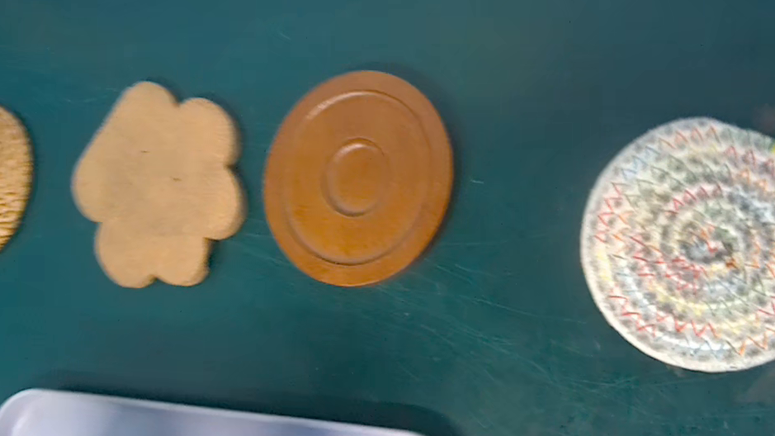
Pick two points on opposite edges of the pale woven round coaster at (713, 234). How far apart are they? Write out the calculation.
Real span: about 10.3 cm
Edge pixels: (678, 366), (745, 130)
Apparent span = sqrt((745 - 678)^2 + (366 - 130)^2) = 245 px
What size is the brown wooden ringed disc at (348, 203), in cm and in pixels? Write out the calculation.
Real span: about 10.9 cm
Edge pixels: (320, 280), (396, 78)
Apparent span = sqrt((396 - 320)^2 + (280 - 78)^2) = 216 px
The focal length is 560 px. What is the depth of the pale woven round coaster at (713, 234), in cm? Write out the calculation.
Distance from the camera = focal length * real span / apparent span = 560 * 10.3 / 245 = 23.5 cm
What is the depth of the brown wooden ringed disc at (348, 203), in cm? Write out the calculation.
Distance from the camera = focal length * real span / apparent span = 560 * 10.9 / 216 = 28.3 cm
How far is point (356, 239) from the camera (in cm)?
29.6
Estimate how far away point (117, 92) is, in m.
0.37
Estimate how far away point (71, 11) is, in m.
0.39
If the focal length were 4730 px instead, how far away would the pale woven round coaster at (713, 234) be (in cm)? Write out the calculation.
Distance from the camera = focal length * real span / apparent span = 4730 * 10.3 / 245 = 198.9 cm
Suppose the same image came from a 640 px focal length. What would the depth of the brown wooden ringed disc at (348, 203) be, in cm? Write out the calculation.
Distance from the camera = focal length * real span / apparent span = 640 * 10.9 / 216 = 32.3 cm
